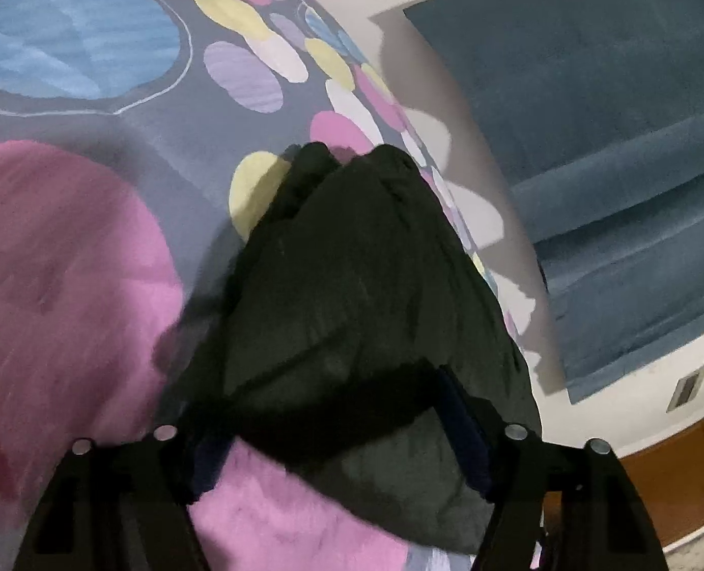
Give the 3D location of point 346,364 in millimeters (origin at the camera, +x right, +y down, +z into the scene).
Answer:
(-2, 32, 124)

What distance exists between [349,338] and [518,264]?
3.004ft

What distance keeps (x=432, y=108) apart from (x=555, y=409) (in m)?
1.503

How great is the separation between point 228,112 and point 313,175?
67mm

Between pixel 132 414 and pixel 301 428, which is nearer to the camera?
pixel 132 414

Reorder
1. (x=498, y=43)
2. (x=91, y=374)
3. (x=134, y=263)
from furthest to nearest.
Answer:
(x=498, y=43) > (x=134, y=263) > (x=91, y=374)

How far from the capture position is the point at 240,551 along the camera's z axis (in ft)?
0.256

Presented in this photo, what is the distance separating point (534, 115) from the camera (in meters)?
0.527

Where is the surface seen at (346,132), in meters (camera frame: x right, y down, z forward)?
(-0.005, -0.159, 0.301)

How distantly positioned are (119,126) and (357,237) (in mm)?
125

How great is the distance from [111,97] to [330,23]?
0.557 metres

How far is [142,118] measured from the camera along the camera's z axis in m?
0.103

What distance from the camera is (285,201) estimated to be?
0.165m

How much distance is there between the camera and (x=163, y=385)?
82 mm

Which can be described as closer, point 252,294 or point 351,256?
point 252,294

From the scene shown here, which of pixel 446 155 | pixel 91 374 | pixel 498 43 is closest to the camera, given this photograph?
pixel 91 374

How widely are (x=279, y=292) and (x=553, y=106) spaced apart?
724mm

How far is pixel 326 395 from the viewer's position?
0.115 m

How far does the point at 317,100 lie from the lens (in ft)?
0.892

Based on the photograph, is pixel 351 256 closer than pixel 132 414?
No

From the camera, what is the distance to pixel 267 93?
19.9cm

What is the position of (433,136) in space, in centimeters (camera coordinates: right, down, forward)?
(20.6, -37.2, 70.6)

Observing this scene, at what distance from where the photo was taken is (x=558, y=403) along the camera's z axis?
1257 mm
